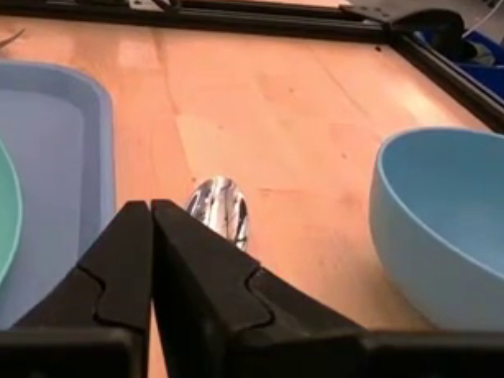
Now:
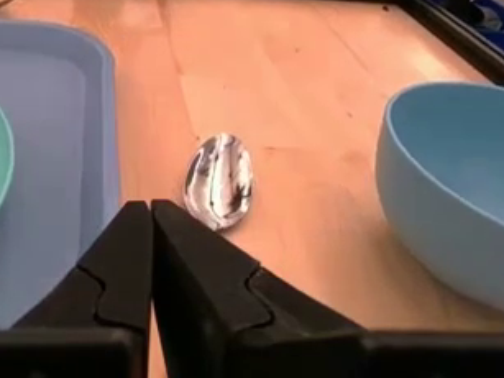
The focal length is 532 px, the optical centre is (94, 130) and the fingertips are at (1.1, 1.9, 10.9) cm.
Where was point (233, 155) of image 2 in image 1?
[229, 198]
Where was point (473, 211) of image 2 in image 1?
[464, 258]
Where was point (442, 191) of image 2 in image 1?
[432, 237]
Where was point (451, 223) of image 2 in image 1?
[443, 270]
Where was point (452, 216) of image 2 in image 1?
[444, 264]
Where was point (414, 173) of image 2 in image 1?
[405, 218]
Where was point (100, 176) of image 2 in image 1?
[98, 215]
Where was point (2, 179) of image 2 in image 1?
[4, 222]
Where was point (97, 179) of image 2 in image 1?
[95, 218]
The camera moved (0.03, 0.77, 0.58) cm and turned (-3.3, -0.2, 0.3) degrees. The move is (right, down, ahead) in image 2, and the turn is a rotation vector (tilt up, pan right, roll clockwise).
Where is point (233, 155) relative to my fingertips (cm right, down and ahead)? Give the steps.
Match in image 1: (229, 198)
Lens distortion: small, but the shift is too small to rely on once the turn is undone
Depth by eye ≈ 32.4 cm
Right of the camera = (x - centre x) × depth / focal length = (233 - 94) × 32.4 / 532 = 8.5 cm
Down from the camera = (y - centre y) × depth / focal length = (155 - 130) × 32.4 / 532 = 1.5 cm
From the fingertips = (right, down, depth) - fingertips = (8.5, 1.5, 32.4) - (1.1, 1.9, 10.9) = (7.4, -0.4, 21.5) cm
Between the fingers? no
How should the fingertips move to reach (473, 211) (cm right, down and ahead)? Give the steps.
Match in image 1: (464, 258)
Lens distortion: small, but the shift is too small to rely on once the turn is undone
Depth by eye ≈ 22.6 cm
Right of the camera ≈ 16.3 cm
Down from the camera ≈ 3.5 cm
From the fingertips = (right, down, depth) - fingertips = (16.3, 3.5, 22.6) - (1.1, 1.9, 10.9) = (15.2, 1.6, 11.7) cm
Between the fingers? no
